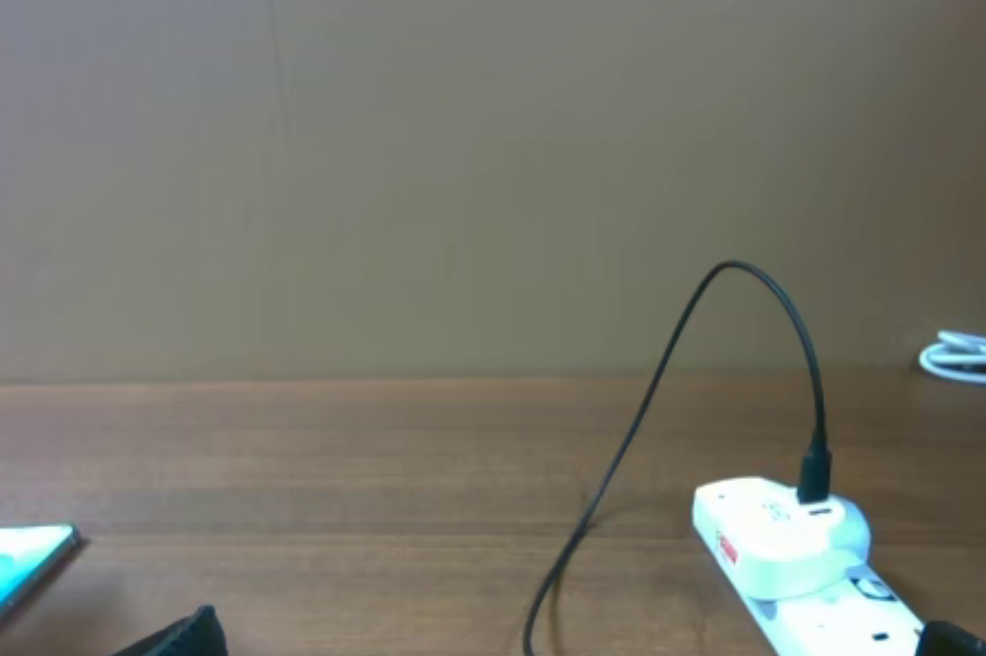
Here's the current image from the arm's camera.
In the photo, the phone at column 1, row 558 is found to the left of the gripper.
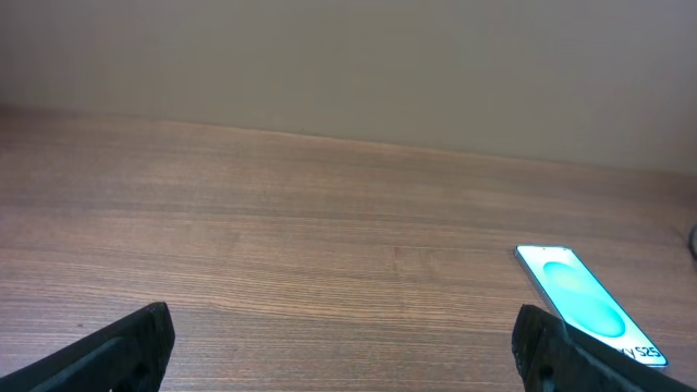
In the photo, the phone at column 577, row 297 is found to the right of the gripper.
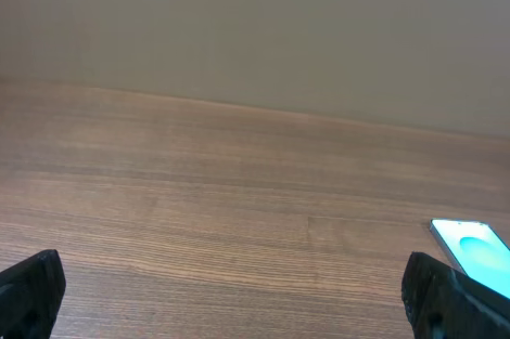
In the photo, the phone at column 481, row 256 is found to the right of the gripper.
